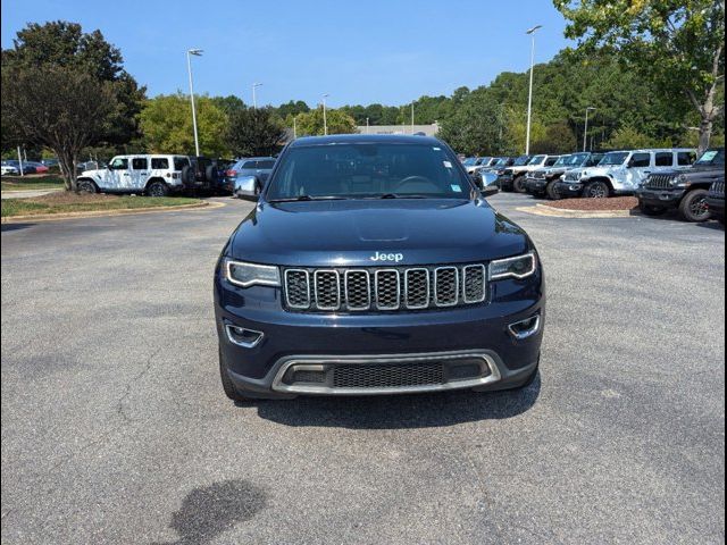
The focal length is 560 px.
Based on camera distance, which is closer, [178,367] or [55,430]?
[55,430]

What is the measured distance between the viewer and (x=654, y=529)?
223cm

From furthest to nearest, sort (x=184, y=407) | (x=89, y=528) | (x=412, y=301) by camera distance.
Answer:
1. (x=184, y=407)
2. (x=412, y=301)
3. (x=89, y=528)

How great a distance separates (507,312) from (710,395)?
164 centimetres

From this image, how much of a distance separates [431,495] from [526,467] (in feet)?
1.73

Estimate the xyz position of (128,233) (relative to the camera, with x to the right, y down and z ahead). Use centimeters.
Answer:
(-481, -80, 1154)

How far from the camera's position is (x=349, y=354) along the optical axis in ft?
8.63

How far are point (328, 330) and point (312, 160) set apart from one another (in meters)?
2.05

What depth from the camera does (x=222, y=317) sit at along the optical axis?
287 cm

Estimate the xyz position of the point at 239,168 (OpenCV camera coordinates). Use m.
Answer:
(-5.48, -4.58, 24.78)

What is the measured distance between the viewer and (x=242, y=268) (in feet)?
9.33

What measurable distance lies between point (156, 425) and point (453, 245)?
190 cm

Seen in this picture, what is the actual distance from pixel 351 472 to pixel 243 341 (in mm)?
818

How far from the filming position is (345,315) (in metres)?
2.67

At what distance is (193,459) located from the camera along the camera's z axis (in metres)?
2.78

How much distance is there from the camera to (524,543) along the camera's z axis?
2.17m

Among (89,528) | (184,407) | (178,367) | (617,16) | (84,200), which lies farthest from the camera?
(84,200)

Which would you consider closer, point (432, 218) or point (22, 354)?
point (432, 218)

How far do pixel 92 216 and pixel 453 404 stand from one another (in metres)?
14.5

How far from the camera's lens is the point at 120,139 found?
131ft

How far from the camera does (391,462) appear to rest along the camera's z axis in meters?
2.73

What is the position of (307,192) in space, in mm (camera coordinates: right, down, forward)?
(-400, -570, 4004)

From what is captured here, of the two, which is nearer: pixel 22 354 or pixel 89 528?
pixel 89 528
